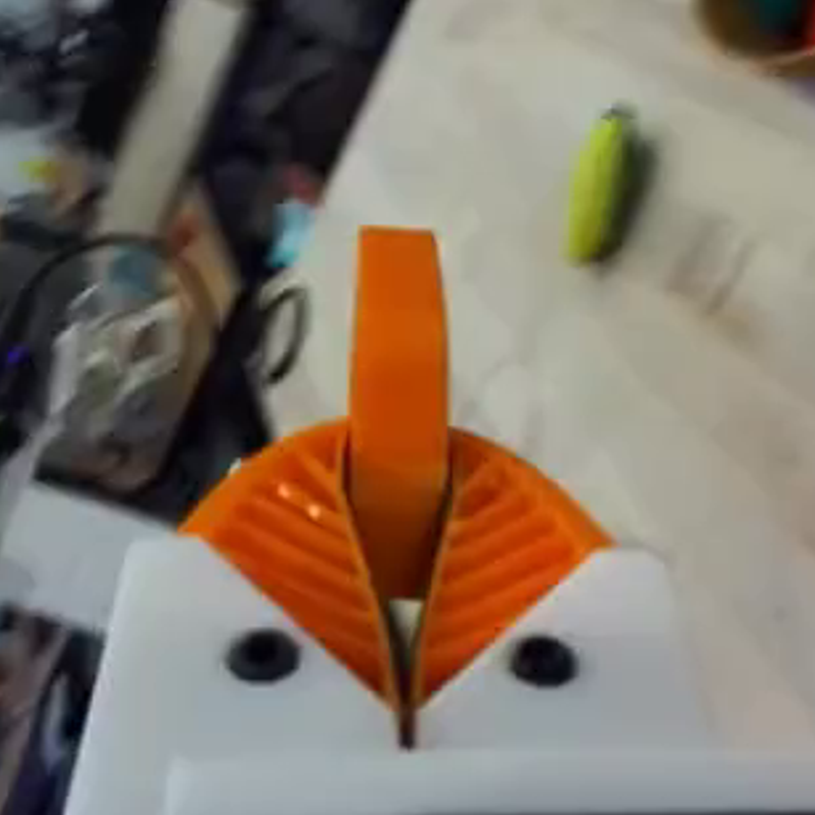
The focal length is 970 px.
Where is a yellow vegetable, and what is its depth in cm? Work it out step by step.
Pixel: (599, 186)
Edge pixels: (591, 264), (624, 103)
Size in pixels = √((624 − 591)² + (264 − 103)²) = 164 px
True size ≈ 9.2 cm
Depth = focal length × true size / size in pixels = 970 × 9.2 / 164 = 54.4 cm
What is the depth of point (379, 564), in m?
0.18
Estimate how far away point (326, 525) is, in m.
0.17
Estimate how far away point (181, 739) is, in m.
0.12
